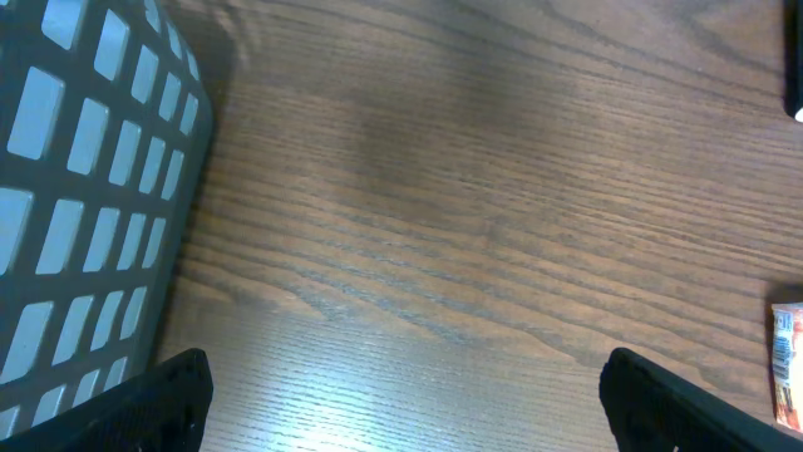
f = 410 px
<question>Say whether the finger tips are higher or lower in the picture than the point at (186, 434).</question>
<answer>Higher.</answer>
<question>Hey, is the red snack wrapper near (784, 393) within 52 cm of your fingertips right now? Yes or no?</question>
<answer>Yes.</answer>
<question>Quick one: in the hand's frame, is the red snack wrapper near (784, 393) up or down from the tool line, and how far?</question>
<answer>Down: 13.4 cm.</answer>
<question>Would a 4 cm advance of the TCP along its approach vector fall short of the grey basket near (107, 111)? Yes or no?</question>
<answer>Yes.</answer>
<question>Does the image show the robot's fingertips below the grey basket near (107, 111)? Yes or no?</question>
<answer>Yes.</answer>
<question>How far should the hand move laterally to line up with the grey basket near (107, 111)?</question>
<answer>Left: 10.9 cm.</answer>
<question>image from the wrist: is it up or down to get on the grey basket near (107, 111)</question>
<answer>Up.</answer>
